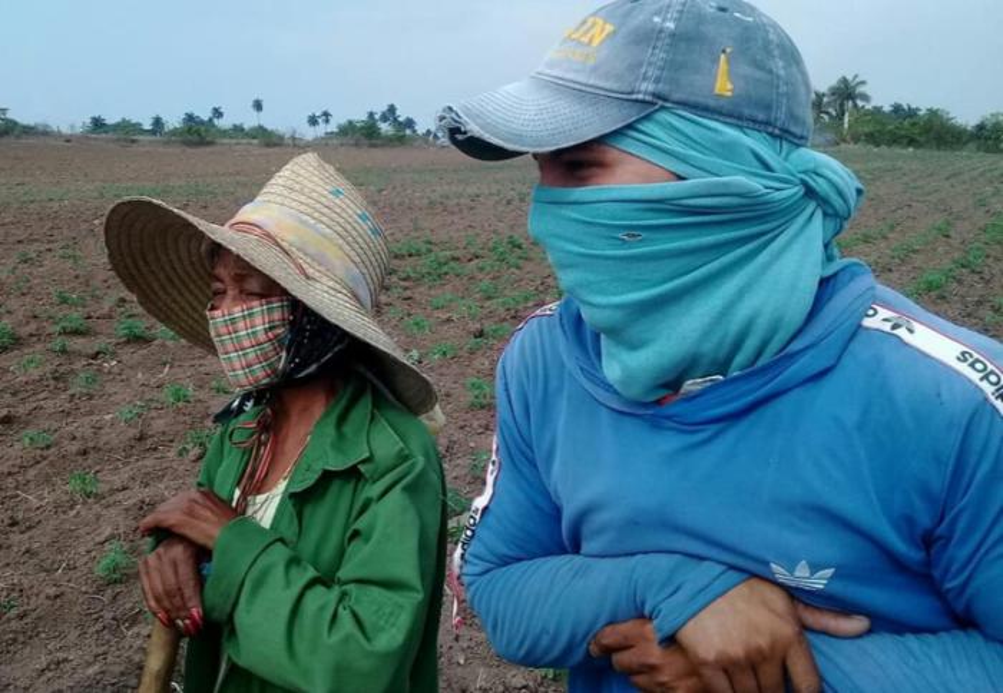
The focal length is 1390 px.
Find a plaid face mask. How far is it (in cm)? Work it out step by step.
Pixel: (252, 341)
Endpoints: (237, 390), (267, 298)
Span in the image = sqrt((267 - 237)**2 + (390 - 298)**2) = 97 px
True span ~ 9.8 cm
Depth = focal length * true span / span in the image = 1390 * 9.8 / 97 = 140.4 cm
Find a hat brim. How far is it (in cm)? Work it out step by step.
Pixel: (188, 278)
Endpoints: (105, 226), (434, 393)
Span in the image = sqrt((434 - 105)**2 + (393 - 226)**2) = 369 px
True span ~ 42.4 cm
Depth = focal length * true span / span in the image = 1390 * 42.4 / 369 = 159.7 cm
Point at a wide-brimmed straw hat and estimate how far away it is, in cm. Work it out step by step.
Pixel: (277, 245)
Endpoints: (105, 222), (380, 288)
Span in the image = sqrt((380 - 105)**2 + (288 - 222)**2) = 283 px
True span ~ 31.0 cm
Depth = focal length * true span / span in the image = 1390 * 31.0 / 283 = 152.3 cm
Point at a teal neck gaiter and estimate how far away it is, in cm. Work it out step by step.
Pixel: (698, 249)
Endpoints: (581, 307), (853, 175)
Span in the image = sqrt((853 - 581)**2 + (307 - 175)**2) = 302 px
True span ~ 24.3 cm
Depth = focal length * true span / span in the image = 1390 * 24.3 / 302 = 111.8 cm
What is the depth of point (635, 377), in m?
1.137
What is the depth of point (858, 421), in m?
1.069
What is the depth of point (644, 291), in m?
1.134
